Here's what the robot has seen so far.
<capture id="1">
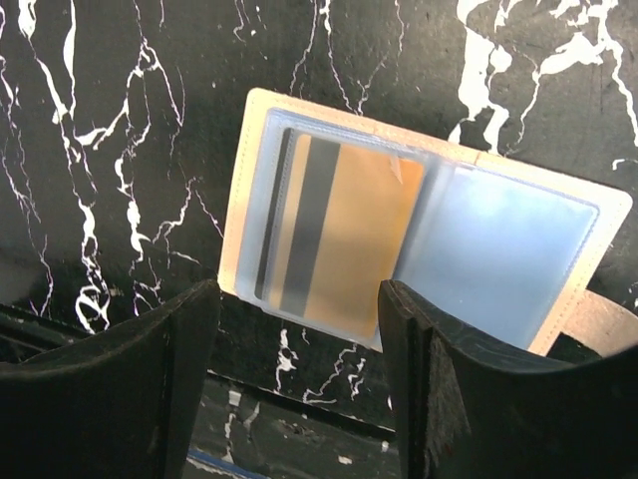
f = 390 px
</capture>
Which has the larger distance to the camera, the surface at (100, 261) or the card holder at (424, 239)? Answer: The surface at (100, 261).
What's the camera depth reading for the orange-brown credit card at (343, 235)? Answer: 0.175 meters.
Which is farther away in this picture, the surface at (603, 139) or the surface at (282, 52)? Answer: The surface at (282, 52).
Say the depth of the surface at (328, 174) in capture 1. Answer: 0.168 meters.
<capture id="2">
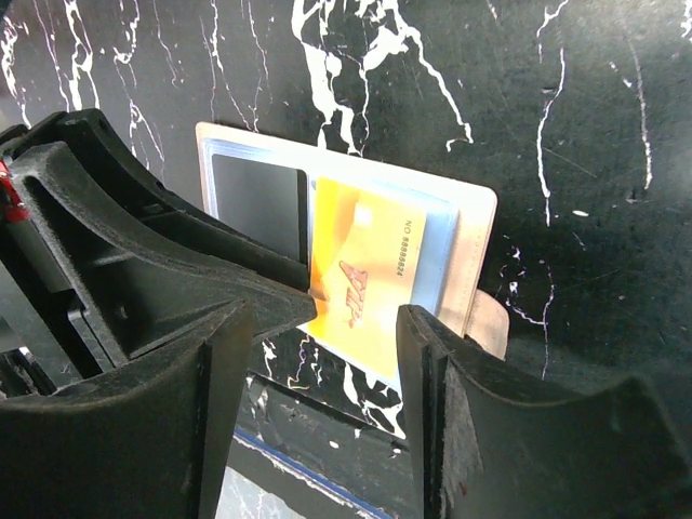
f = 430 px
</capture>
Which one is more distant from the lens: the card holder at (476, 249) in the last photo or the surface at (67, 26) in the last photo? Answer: The surface at (67, 26) in the last photo.
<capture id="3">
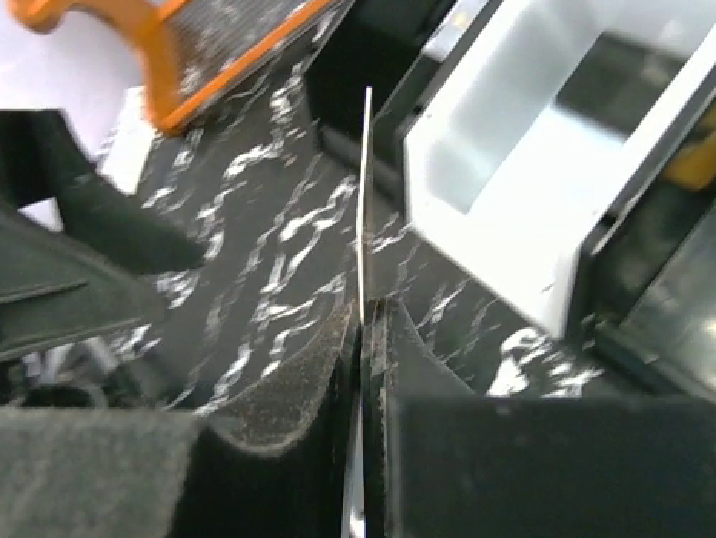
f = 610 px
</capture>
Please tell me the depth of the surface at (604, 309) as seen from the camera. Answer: 0.288 meters.
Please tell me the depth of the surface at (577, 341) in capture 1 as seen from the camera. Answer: 0.167 meters.
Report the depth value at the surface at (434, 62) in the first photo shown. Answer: 0.151 meters.
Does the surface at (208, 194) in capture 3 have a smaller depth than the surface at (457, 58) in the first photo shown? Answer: Nope.
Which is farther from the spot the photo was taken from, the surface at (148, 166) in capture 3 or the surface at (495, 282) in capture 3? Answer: The surface at (148, 166) in capture 3.
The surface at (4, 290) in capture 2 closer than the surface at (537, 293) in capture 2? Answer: Yep.
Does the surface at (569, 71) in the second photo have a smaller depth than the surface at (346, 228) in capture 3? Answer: Yep.
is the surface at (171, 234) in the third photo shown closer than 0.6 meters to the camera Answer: Yep.
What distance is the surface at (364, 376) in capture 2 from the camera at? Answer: 0.227 meters.
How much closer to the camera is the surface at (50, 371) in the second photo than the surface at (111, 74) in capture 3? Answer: 0.561 meters.
